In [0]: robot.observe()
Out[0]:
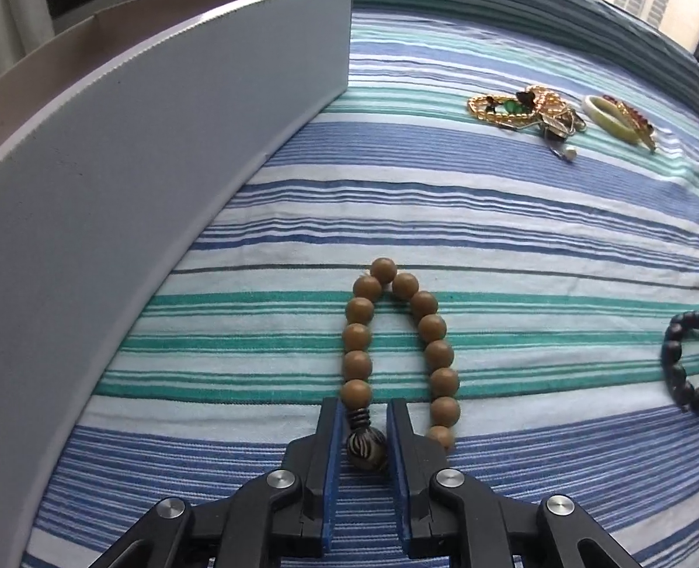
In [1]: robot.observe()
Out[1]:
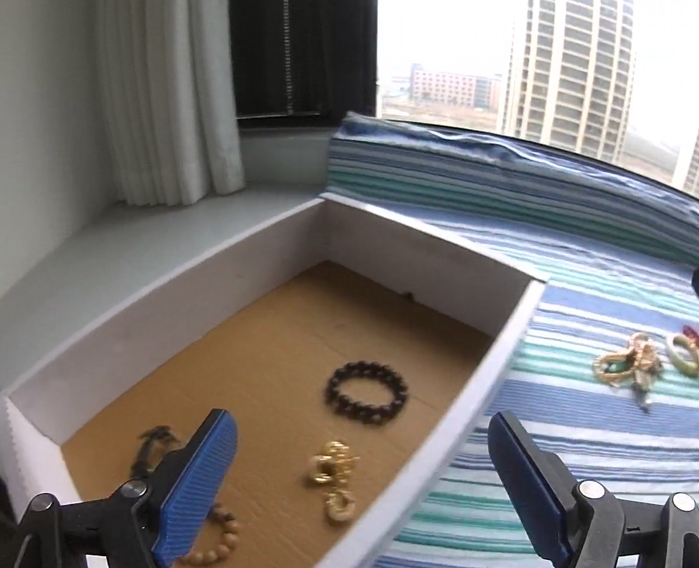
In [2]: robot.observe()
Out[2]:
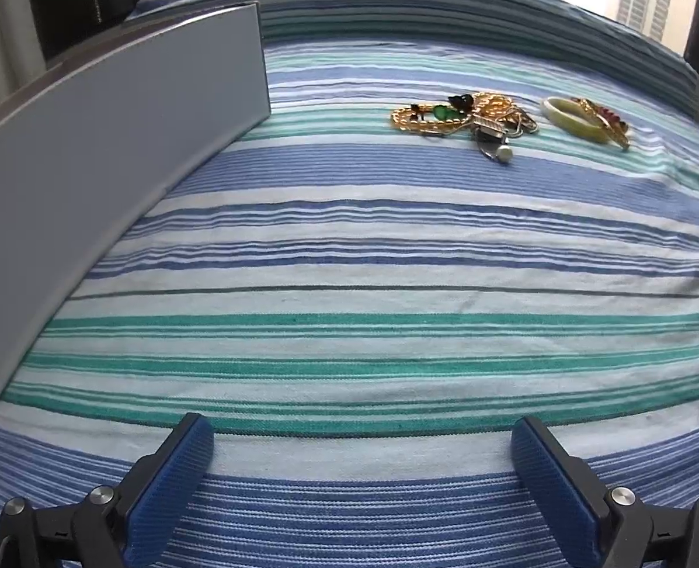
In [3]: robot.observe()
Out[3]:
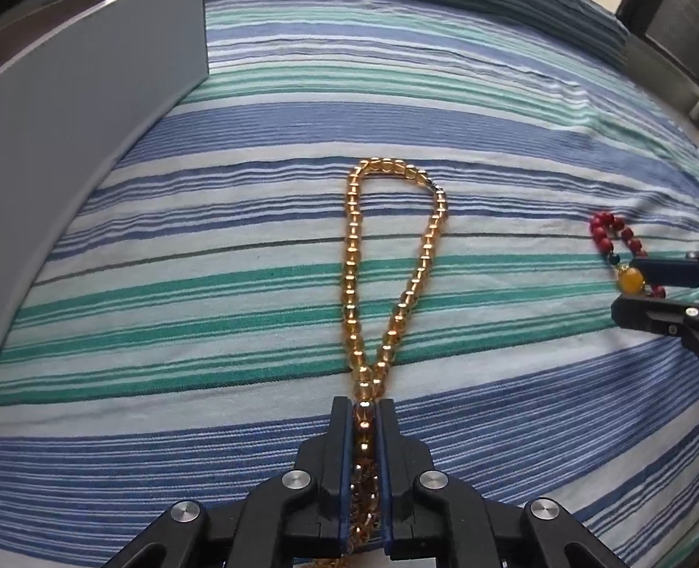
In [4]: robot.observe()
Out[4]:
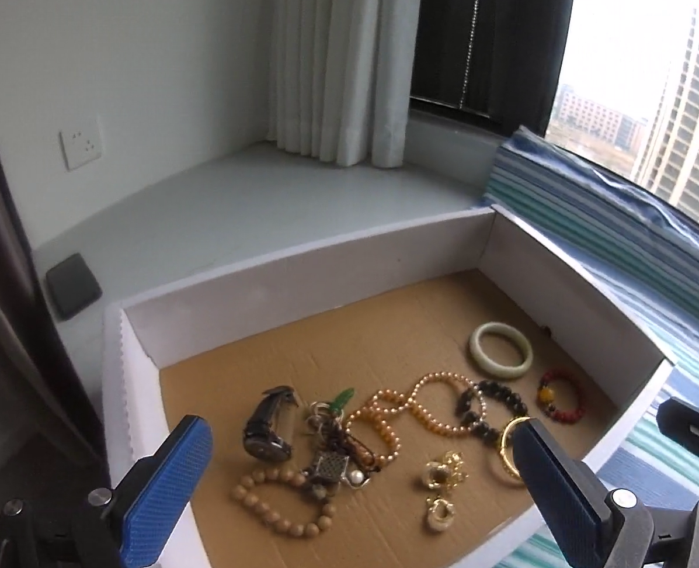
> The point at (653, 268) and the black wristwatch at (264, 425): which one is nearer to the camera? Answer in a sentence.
That would be the black wristwatch at (264, 425).
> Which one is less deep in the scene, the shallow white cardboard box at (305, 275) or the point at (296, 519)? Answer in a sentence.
The closer one is the point at (296, 519).
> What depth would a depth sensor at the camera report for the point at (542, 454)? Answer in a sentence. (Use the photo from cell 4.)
The depth is 8.1 cm.
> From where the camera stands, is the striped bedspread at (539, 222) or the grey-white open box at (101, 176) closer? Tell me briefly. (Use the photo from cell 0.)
Closer: the grey-white open box
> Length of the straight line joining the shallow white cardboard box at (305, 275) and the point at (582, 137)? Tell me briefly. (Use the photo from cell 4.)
Best guess: 71.8 cm.
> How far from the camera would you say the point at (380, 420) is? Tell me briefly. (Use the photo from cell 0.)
Around 12.0 cm.
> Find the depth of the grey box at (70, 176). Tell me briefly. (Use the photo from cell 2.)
13.0 cm or so.
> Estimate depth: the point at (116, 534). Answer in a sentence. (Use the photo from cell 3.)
It's roughly 8.3 cm from the lens.
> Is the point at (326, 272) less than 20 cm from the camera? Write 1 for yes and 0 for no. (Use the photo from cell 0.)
1
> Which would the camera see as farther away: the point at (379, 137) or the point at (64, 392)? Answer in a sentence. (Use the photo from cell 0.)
The point at (379, 137) sits farther back.
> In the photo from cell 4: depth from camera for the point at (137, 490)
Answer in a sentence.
It's about 6.5 cm away.
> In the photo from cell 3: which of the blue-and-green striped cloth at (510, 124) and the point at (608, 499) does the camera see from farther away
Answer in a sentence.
That would be the blue-and-green striped cloth at (510, 124).
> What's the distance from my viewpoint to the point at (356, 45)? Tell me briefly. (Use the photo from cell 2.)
Estimated at 43.7 cm.
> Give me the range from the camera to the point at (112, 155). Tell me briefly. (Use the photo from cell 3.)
About 16.9 cm from the camera.
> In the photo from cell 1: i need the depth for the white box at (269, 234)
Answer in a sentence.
I'd say 42.4 cm.
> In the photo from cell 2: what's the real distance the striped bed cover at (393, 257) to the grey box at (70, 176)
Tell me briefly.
Roughly 16.1 cm in a straight line.
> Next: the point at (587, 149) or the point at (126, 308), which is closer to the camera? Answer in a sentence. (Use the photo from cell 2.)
It looks like the point at (126, 308) is nearer.
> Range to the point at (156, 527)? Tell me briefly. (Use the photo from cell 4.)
Estimated at 6.6 cm.
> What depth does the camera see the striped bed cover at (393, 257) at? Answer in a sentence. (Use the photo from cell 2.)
Its depth is about 15.6 cm.
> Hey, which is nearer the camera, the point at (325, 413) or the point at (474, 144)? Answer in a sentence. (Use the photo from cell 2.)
The point at (325, 413) is closer.
